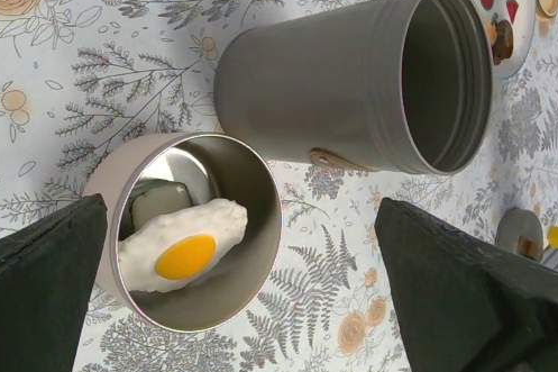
Query: As a diptych made by cutting this image in two, which panel omits the egg at (176, 247), right or left?
(A) right (B) left
Result: A
Query: Compared with the right side of the image, does the left side show less or more of the egg at (176, 247)?
(A) more (B) less
Result: A
